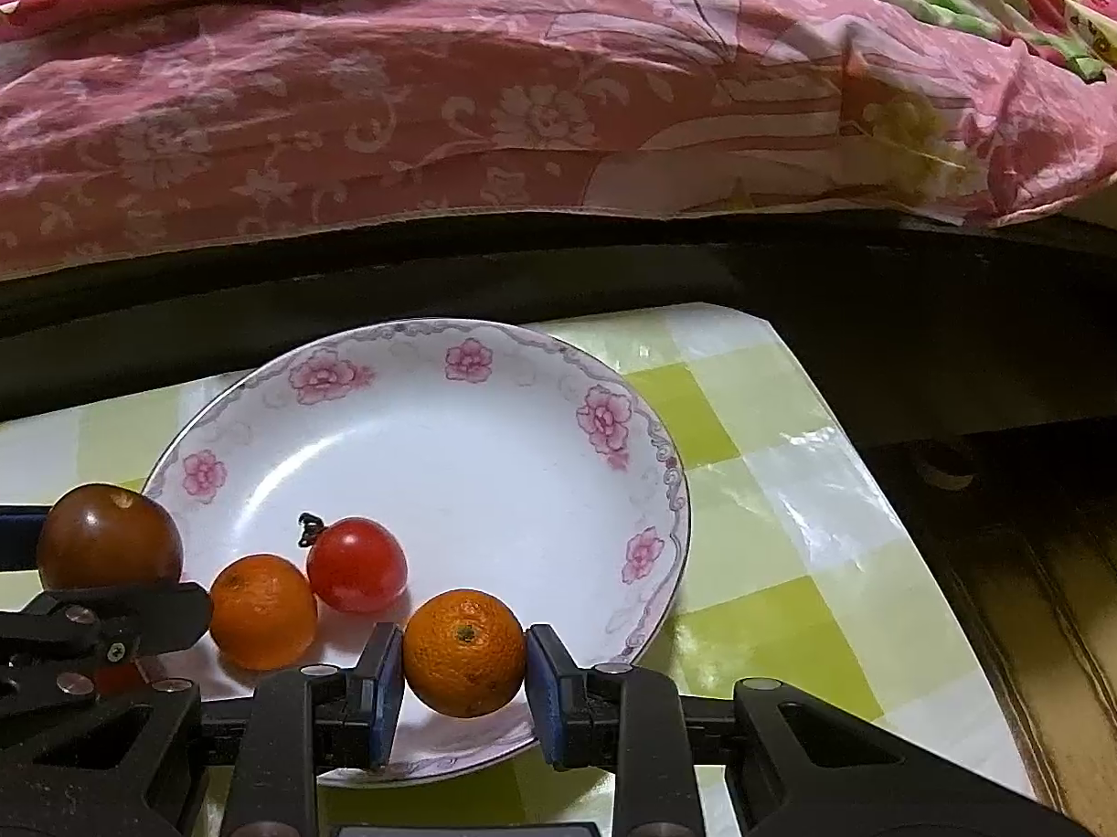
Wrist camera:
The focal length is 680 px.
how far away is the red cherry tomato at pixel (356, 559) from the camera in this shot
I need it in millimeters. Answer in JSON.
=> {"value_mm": 199}
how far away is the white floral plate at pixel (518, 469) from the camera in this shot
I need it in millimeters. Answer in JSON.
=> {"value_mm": 247}
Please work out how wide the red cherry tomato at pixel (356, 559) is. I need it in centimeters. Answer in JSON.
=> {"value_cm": 3.0}
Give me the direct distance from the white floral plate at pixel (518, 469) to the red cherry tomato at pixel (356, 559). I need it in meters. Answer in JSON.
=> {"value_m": 0.075}
